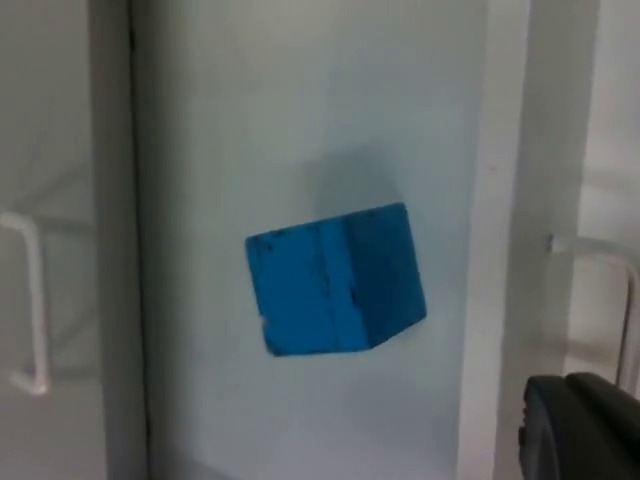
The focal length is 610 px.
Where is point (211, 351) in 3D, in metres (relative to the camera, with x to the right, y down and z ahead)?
(-0.063, 0.056, 0.344)

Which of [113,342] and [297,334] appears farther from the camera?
[113,342]

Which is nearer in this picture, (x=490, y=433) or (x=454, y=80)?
(x=490, y=433)

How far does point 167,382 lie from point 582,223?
26.0 cm

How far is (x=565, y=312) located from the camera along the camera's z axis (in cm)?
22.0

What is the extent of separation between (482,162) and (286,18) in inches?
6.29

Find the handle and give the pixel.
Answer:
(631, 325)

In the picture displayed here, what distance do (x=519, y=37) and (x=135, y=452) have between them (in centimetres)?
28.0

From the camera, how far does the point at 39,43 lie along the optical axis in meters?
0.24

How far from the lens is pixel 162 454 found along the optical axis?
1.258ft

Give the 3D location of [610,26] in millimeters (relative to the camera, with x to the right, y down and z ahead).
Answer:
(94, -74, 203)

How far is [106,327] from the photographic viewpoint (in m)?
0.28

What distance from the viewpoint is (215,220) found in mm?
332

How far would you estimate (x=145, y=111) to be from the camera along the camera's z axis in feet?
1.17

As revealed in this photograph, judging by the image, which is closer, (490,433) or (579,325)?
(490,433)

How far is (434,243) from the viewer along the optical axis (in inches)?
10.04

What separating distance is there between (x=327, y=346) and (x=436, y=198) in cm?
7.5

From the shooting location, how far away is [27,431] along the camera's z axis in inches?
9.98
